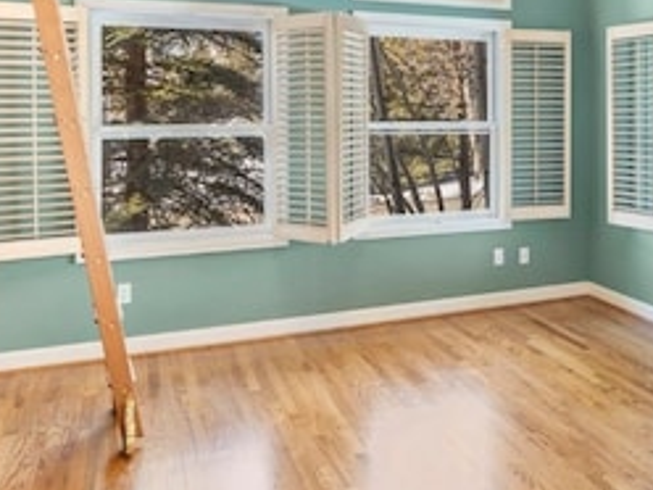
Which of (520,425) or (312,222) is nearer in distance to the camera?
(520,425)

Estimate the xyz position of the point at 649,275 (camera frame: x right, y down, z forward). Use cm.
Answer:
(208, 22, 474)

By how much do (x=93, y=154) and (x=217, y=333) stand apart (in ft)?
4.05

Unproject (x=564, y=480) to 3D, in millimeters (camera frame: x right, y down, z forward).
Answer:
(892, 876, 2885)

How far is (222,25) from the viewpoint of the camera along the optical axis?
473cm

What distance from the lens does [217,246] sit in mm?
4853

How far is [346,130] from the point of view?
15.2 feet

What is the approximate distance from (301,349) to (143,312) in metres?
0.90

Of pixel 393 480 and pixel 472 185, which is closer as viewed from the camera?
pixel 393 480

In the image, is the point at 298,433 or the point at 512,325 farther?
the point at 512,325

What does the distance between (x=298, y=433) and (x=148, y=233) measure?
1.79 m

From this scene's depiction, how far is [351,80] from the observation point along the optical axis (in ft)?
15.1

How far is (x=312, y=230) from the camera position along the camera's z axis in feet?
15.4

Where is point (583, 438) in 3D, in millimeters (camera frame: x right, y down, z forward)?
(1080, 818, 3218)

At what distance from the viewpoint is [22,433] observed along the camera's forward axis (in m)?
3.85

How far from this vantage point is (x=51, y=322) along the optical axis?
4686mm

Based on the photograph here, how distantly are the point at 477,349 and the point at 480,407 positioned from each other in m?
0.88

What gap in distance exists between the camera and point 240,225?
4.97 m

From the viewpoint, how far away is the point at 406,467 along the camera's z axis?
10.3 feet

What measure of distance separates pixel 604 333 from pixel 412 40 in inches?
89.9

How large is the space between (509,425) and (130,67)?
9.57 feet
